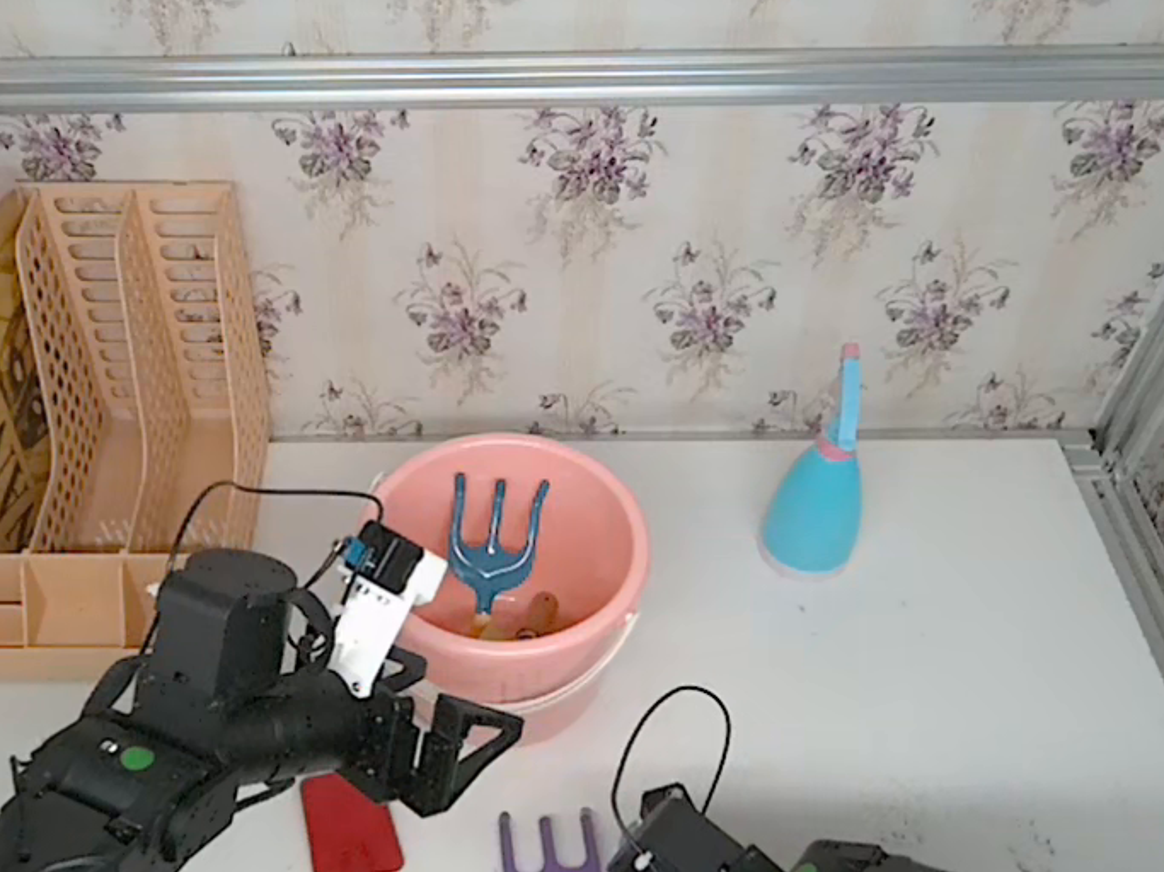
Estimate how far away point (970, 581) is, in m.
1.133
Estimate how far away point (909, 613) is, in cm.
110.7
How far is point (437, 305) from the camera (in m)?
1.168
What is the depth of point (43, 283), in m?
1.055
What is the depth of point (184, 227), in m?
1.084
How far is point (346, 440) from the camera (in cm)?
126.1
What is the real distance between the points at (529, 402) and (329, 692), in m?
0.616
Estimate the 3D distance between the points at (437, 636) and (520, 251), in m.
0.426
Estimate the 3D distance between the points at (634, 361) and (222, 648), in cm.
71.4
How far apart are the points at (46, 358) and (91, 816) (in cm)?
62.9
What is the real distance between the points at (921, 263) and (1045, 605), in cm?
33.0
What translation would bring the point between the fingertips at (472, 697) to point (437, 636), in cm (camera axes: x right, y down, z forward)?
-2.6, -3.3, 8.7
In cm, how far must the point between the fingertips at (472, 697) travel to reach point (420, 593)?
10.6
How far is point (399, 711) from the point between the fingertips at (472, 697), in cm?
11.0
